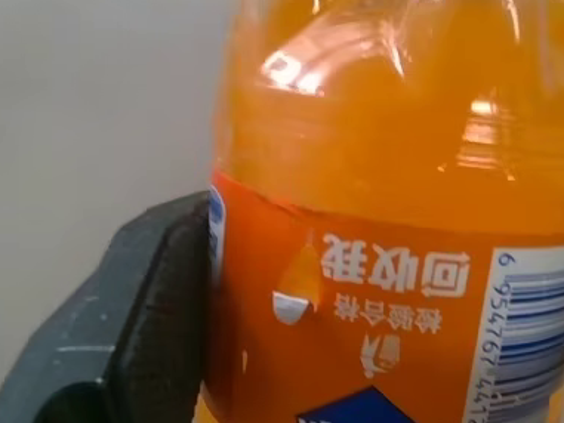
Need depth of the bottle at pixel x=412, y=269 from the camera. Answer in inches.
Looks like 2.7 in.
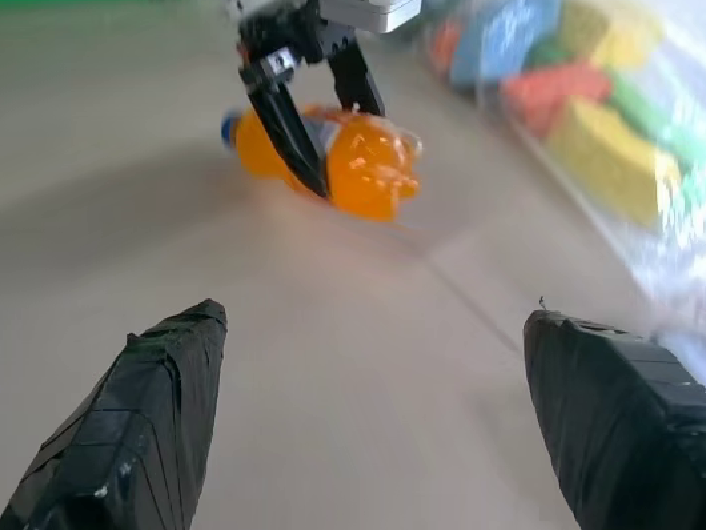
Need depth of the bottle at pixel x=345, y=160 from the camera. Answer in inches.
Looks like 11.9 in.
